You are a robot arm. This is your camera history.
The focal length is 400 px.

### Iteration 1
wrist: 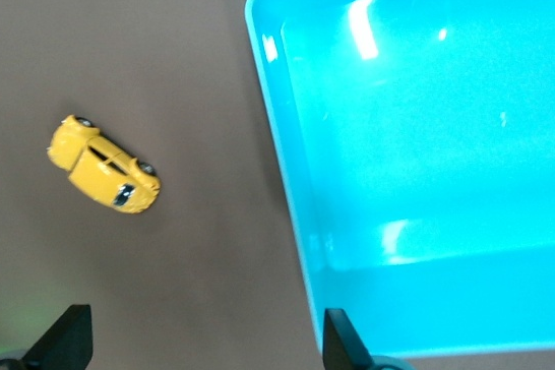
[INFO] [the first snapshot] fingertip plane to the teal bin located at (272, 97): 88 mm

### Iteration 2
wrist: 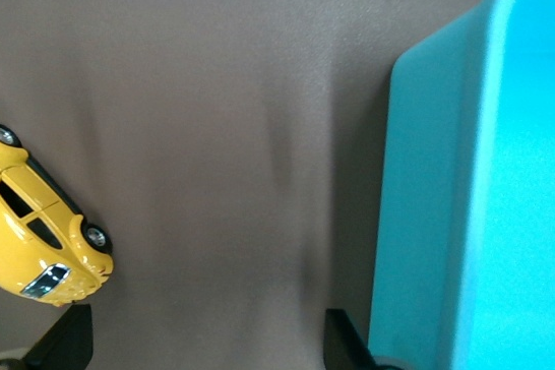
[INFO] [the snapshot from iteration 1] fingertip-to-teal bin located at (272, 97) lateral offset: Right by 35 mm
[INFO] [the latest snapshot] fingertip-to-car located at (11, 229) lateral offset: Left by 89 mm
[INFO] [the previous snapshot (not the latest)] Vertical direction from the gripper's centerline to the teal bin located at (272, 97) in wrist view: Up
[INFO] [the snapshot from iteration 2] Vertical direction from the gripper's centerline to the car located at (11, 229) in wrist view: Up
